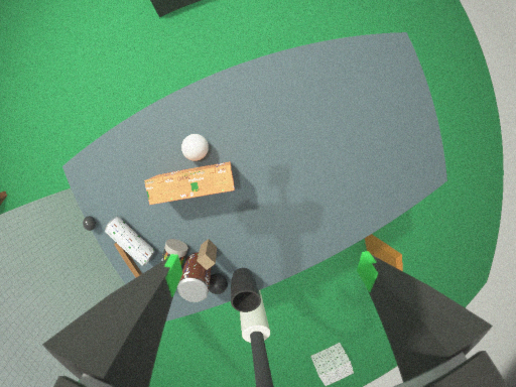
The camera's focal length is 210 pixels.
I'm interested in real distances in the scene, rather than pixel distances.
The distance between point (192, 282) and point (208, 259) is 6 cm.
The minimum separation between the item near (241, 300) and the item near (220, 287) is 1 cm.
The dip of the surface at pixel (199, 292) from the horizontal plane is 1°.
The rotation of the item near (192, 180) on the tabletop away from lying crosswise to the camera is 8°.
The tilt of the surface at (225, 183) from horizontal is 0°.
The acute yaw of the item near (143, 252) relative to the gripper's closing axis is 45°.
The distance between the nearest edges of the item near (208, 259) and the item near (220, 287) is 5 cm.
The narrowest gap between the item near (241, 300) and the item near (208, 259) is 8 cm.
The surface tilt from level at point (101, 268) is 90°.
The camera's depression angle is 76°.
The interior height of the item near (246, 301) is 10 cm.
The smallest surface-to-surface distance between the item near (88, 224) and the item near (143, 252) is 4 cm.
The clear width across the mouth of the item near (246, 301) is 6 cm.
